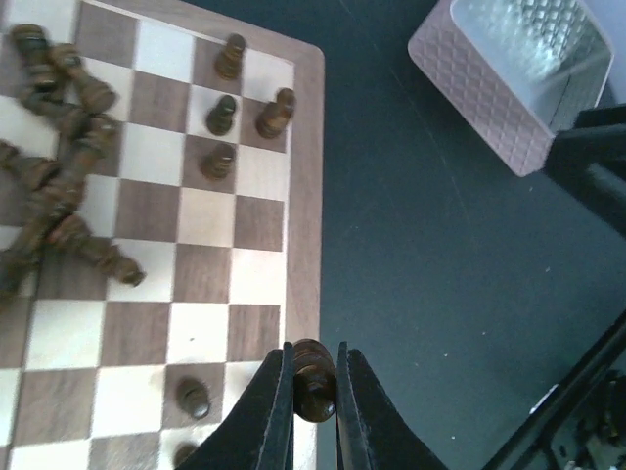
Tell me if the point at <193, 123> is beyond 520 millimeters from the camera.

No.

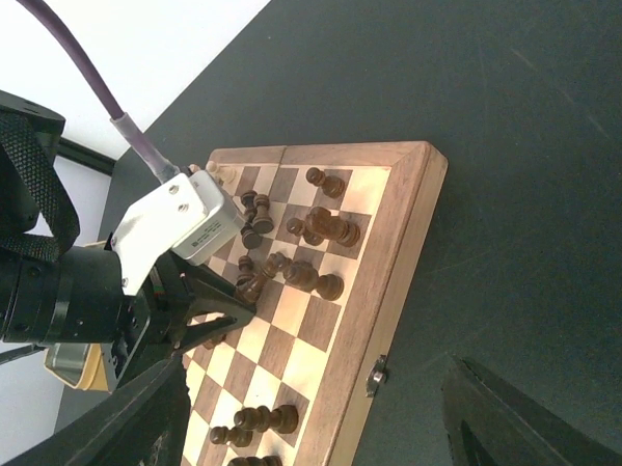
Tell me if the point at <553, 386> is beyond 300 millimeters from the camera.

No.

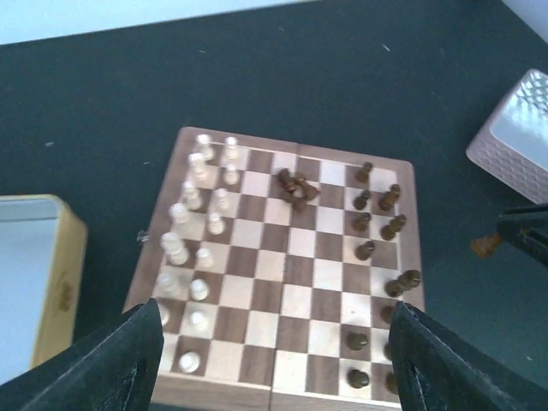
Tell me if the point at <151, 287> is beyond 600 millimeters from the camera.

No.

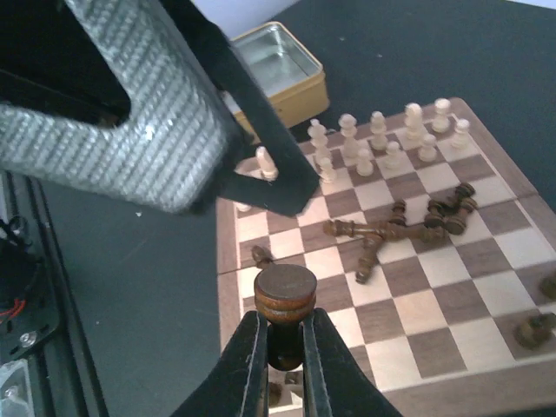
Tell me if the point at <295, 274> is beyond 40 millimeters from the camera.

Yes.

